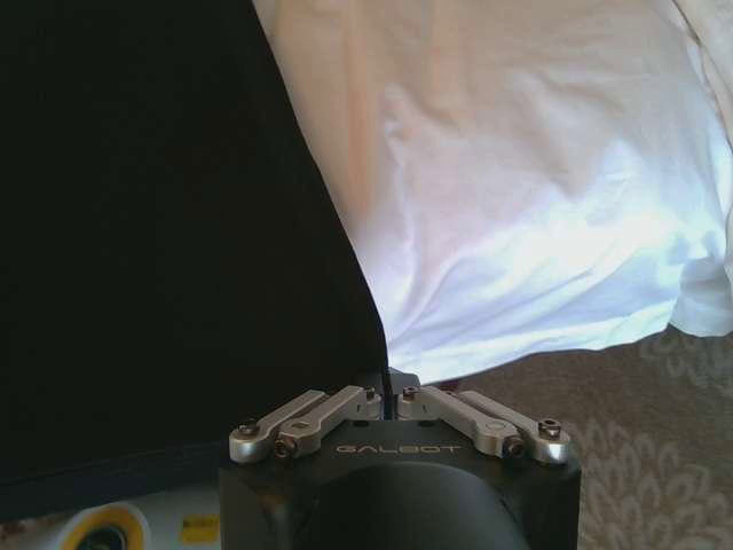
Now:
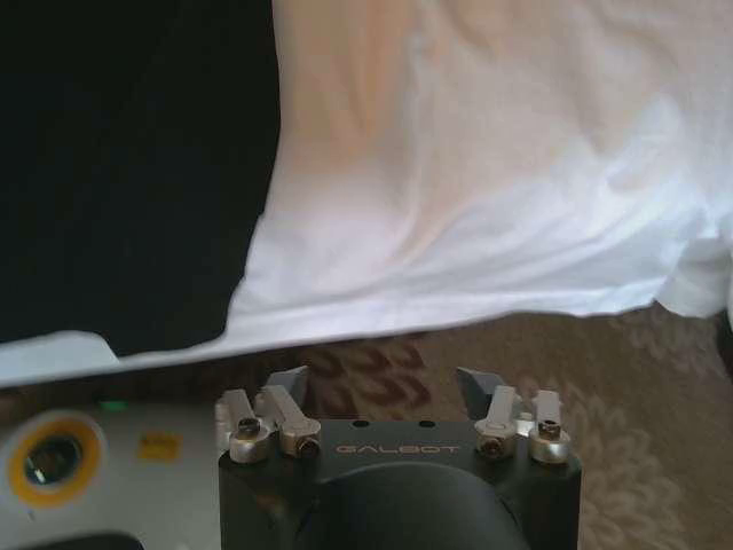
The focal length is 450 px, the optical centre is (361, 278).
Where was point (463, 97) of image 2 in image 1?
[438, 167]
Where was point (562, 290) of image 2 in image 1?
[571, 325]
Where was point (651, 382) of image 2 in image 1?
[698, 412]
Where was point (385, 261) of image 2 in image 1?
[393, 318]
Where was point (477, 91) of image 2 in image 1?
[449, 160]
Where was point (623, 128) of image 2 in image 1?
[587, 172]
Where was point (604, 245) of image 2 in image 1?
[596, 277]
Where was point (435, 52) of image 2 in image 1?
[409, 133]
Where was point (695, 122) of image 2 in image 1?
[653, 157]
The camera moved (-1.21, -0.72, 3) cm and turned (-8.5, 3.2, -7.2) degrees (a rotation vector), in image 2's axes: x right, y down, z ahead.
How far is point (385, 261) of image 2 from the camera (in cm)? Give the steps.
Match in image 1: (393, 318)
Lens distortion: small
Without the rotation = (393, 318) rotated by (8.5, -3.2, 7.2) degrees = (367, 253)
Parallax in x = 367 - 385 = -18 px
Pixels from centre = 367 - 361 = 6 px
Depth = (focal length * move right - pixels from centre * move ahead) / parallax = (450 * (-1.21) - 6 * 3) / (-18) = (-544.5 - 18) / (-18) = -562.5 / (-18) = 31.2 cm
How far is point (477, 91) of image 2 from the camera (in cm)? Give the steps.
Match in image 1: (449, 160)
Lens distortion: small
Without the rotation = (449, 160) rotated by (8.5, -3.2, 7.2) degrees = (446, 98)
Parallax in x = 446 - 477 = -31 px
Pixels from centre = 446 - 361 = 85 px
Depth = (focal length * move right - pixels from centre * move ahead) / parallax = (450 * (-1.21) - 85 * 3) / (-31) = (-544.5 - 255) / (-31) = -799.5 / (-31) = 25.8 cm
